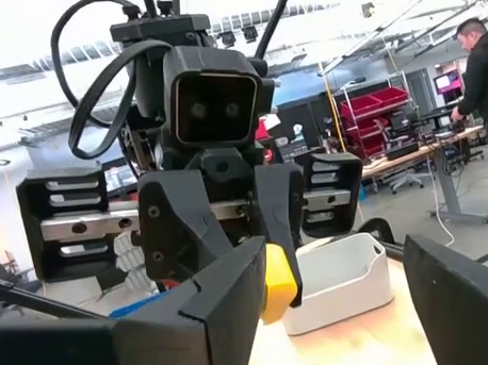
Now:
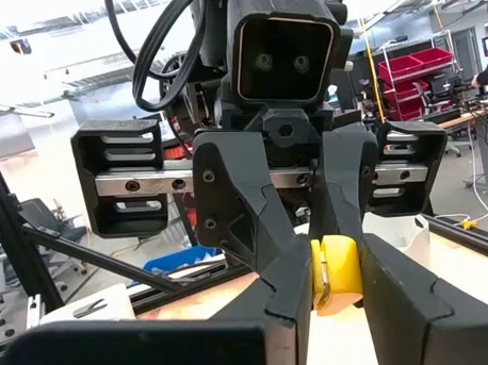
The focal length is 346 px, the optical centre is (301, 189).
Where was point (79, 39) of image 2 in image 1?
[39, 86]
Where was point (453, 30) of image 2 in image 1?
[407, 71]
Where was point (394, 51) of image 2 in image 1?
[354, 91]
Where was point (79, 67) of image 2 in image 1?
[38, 113]
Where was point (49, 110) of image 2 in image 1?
[4, 157]
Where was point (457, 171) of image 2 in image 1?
[421, 202]
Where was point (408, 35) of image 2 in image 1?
[366, 77]
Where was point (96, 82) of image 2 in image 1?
[57, 128]
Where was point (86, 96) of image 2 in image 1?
[45, 142]
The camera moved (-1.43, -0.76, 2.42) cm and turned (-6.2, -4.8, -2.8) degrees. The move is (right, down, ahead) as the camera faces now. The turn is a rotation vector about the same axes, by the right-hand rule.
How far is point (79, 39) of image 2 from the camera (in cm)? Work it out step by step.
Same point in image 1: (39, 86)
Lens distortion: small
Corrected for the turn = (39, 86) rotated by (6.2, 4.8, 2.8) degrees = (79, 39)
Parallax in x = 79 - 79 = 0 px, too small to triangulate
Estimated depth ≈ 405.3 cm
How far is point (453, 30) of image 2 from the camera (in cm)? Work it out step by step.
Same point in image 1: (407, 71)
Lens distortion: small
Corrected for the turn = (407, 71) rotated by (6.2, 4.8, 2.8) degrees = (452, 29)
Parallax in x = 452 - 453 = -1 px, too small to triangulate
Estimated depth ≈ 457.2 cm
